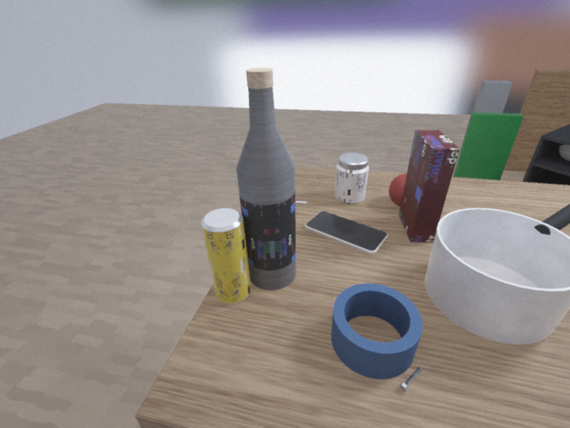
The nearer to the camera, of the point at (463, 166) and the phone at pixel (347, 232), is the phone at pixel (347, 232).
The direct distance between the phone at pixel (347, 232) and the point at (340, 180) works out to 130 mm.
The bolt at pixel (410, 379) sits 351 mm from the camera.
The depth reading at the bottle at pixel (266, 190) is 386 mm.
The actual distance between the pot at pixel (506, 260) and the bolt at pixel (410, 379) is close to 279 mm.
